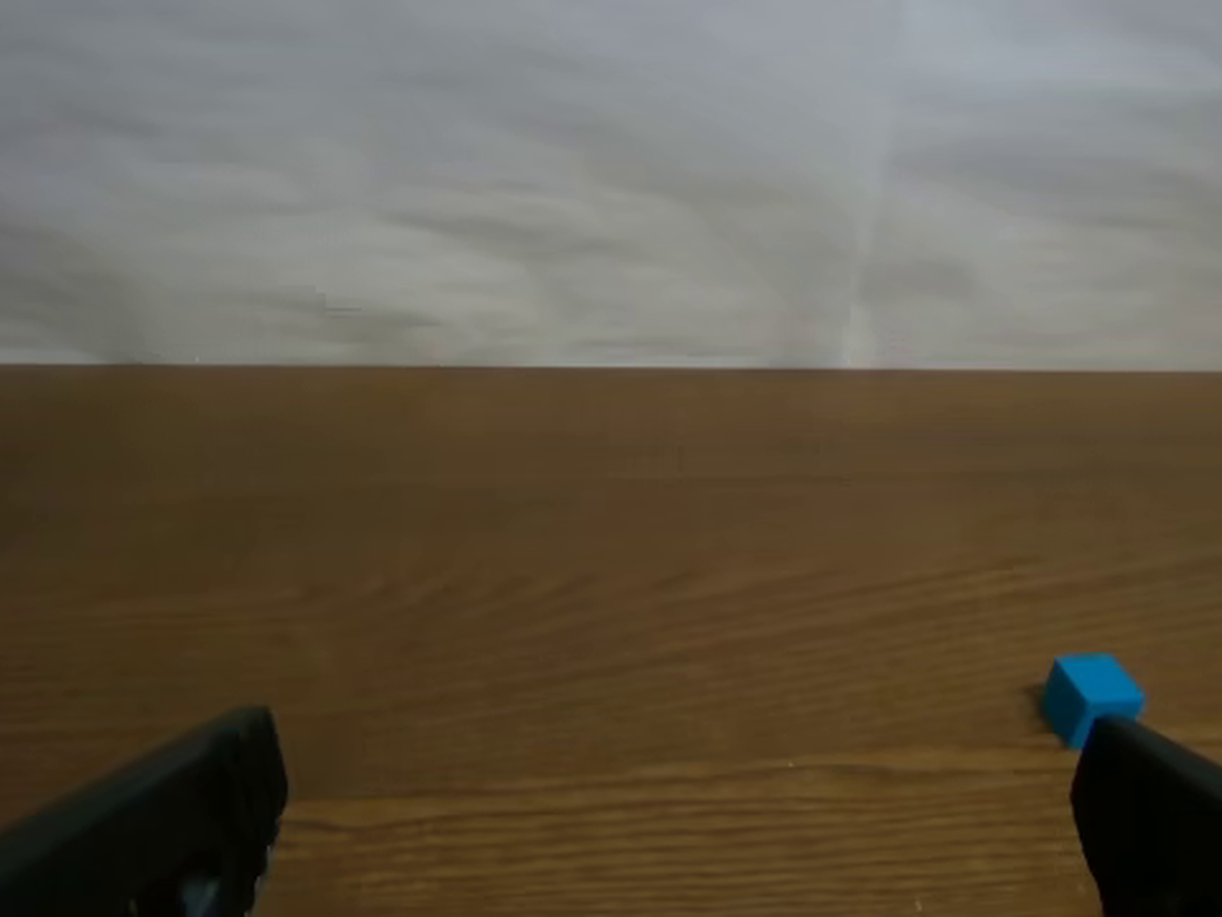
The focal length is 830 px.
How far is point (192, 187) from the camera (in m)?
0.550
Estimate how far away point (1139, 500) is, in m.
0.527
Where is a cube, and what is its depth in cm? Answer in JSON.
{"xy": [1090, 689], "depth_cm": 33.4}
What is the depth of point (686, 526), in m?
0.466
